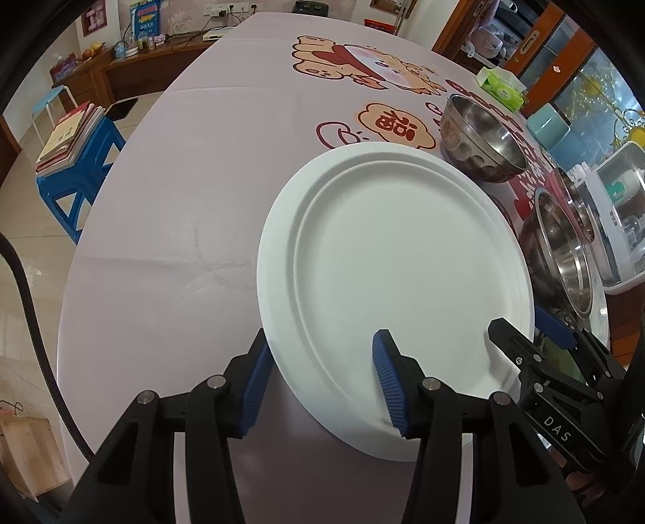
Which is closest to the camera between the point at (374, 357) and the point at (348, 113)?
the point at (374, 357)
Distance from the point at (308, 400) to the point at (348, 113)?
24.3 centimeters
From this vantage point, how far off is the point at (211, 85)?
19.1 centimeters
What distance is the point at (438, 231) from the camera at?
17.5 centimeters
Tell me the distance between the camera and the point at (273, 99).
19.5 centimeters
Find the distance between the point at (223, 241) and the camera.
13.8 centimeters
I want to know how far the point at (273, 99) is from the point at (438, 231).
19.5 centimeters
Tell me the distance from the viewpoint to the point at (308, 400).
11.1 centimeters
